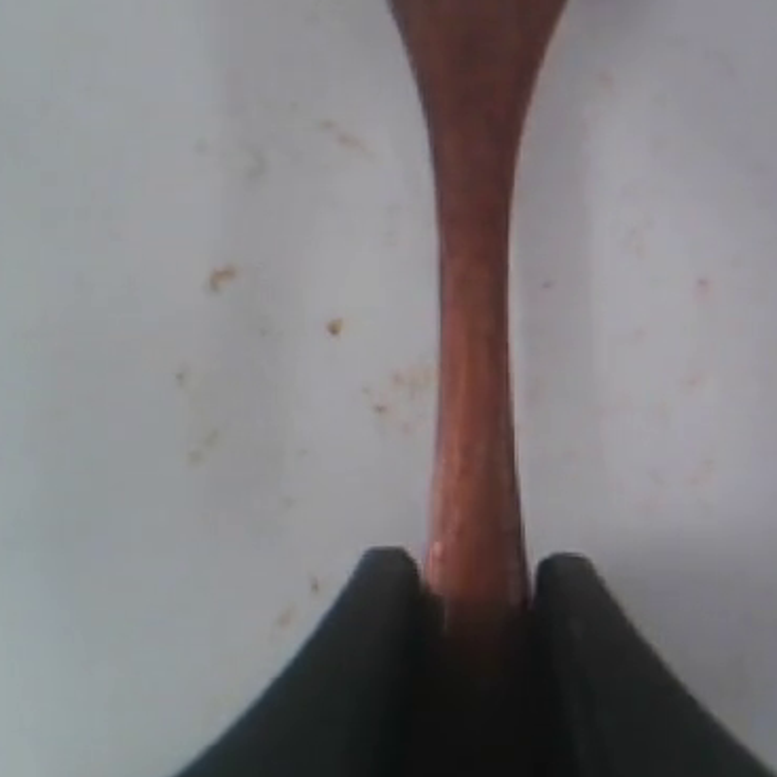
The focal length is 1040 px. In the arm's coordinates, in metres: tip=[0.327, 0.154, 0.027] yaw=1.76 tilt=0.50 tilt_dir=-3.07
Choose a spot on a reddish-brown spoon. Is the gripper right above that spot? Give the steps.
Reddish-brown spoon: at (477, 356)
Where the gripper would land: (473, 670)
Offset right in the image ≈ -0.002 m
Offset up in the image ≈ 0.034 m
Image right, in the arm's axes = (cos(yaw), sin(yaw)) = (cos(1.76), sin(1.76)) = (-0.188, 0.982)
Image up, in the arm's axes = (-sin(yaw), cos(yaw)) = (-0.982, -0.188)
Move = offset right × image right + offset up × image up = -0.002 × (-0.188, 0.982) + 0.034 × (-0.982, -0.188) = (-0.033, -0.008) m
New position = tip + move = (0.327, 0.154) + (-0.033, -0.008) = (0.294, 0.146) m
Length of the move = √((-0.033)² + (-0.008)²) = 0.034 m
Lined up (within 0.02 m)? 0.034 ≥ 0.02, so no
